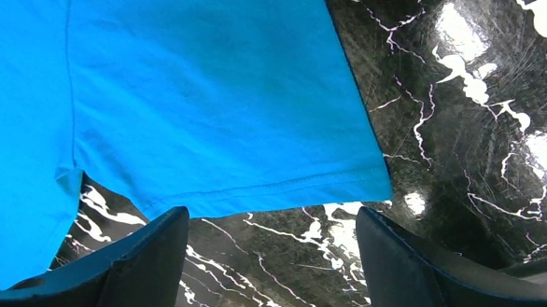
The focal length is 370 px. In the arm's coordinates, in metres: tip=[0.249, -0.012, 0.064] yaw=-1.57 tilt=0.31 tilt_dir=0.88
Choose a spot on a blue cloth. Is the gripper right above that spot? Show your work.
Blue cloth: pixel (173, 70)
Spot straight below the gripper: (297, 140)
Gap right in the image ≈ -0.063 m
Gap up in the image ≈ 0.035 m
Image right, in the arm's axes = (cos(yaw), sin(yaw)) = (cos(-1.57), sin(-1.57)) = (0.001, -1.000)
Image up, in the arm's axes = (-sin(yaw), cos(yaw)) = (1.000, 0.001)
Move = gap right × image right + gap up × image up = -0.063 × (0.001, -1.000) + 0.035 × (1.000, 0.001) = (0.035, 0.063) m
New position = tip + move = (0.249, -0.012) + (0.035, 0.063) = (0.284, 0.051) m
Distance to move = √(0.035² + 0.063²) = 0.072 m
Lined up (within 0.02 m)? 0.072 ≥ 0.02, so no
